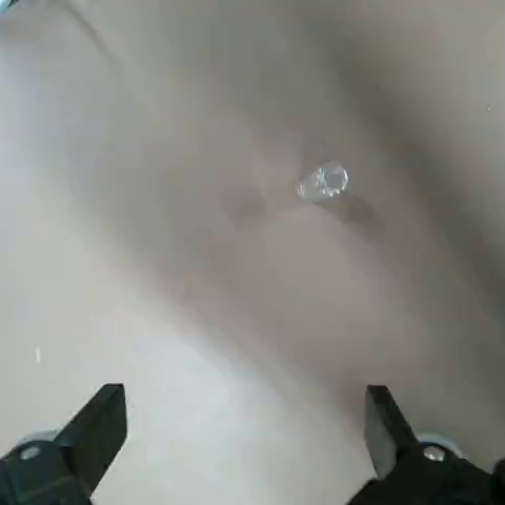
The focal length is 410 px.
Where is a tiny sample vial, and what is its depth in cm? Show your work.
Position in the image: (323, 182)
Edge pixels: (300, 197), (347, 170)
Apparent size = sqrt((347 - 300)^2 + (197 - 170)^2) = 54 px
Actual size ≈ 5.5 cm
Distance = focal length * actual size / apparent size = 410 * 5.5 / 54 = 41.8 cm
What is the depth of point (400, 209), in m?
0.416
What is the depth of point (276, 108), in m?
0.391
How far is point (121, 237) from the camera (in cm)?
38.1
